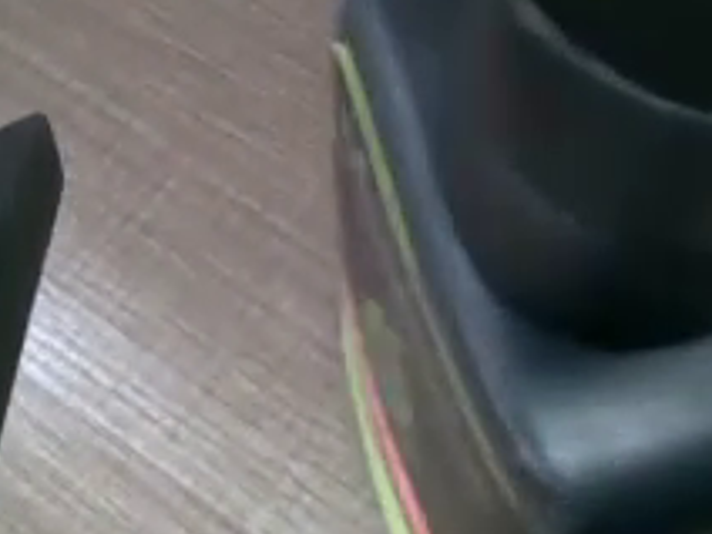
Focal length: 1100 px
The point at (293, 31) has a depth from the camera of 9.2 in.
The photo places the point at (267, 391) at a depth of 7.8 in.
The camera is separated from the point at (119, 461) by 7.5 in.
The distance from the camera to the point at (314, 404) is 7.8 in.
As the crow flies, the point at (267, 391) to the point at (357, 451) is 0.8 in.
